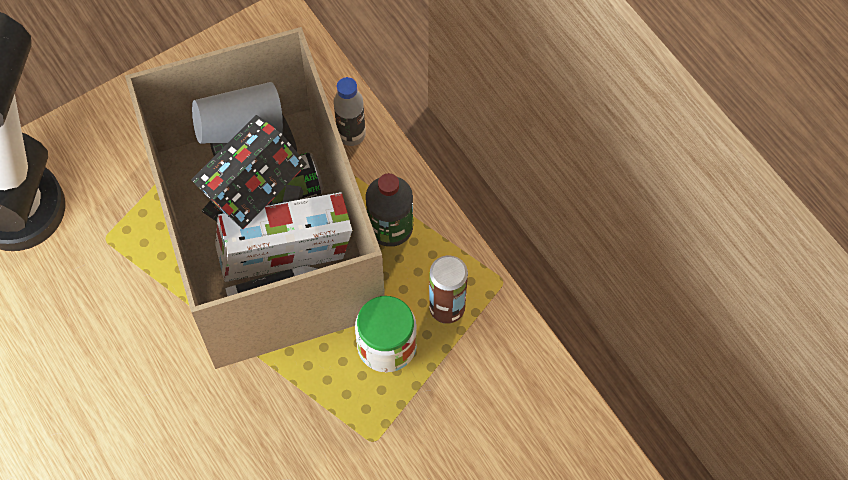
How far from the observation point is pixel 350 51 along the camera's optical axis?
2.95 meters

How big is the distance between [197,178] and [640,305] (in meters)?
0.94

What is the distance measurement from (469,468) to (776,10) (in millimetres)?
1594

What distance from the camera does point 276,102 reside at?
6.030 feet

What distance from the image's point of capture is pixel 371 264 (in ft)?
5.81

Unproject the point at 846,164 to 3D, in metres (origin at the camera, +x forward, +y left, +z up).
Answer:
(2.830, -0.903, 0.161)

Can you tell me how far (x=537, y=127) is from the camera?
7.822ft

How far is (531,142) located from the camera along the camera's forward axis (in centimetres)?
245.0

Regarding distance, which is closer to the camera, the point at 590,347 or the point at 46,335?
the point at 46,335

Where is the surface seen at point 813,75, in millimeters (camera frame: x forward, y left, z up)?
(2924, -860, 363)

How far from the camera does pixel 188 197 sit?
2.03 metres

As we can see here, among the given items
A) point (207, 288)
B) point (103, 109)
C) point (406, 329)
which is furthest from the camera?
point (103, 109)

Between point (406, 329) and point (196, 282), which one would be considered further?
point (196, 282)

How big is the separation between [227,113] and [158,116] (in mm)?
201

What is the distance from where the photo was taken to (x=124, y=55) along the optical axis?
294.3cm

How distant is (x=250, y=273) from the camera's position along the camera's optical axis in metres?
1.89

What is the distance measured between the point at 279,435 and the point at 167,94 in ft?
1.71
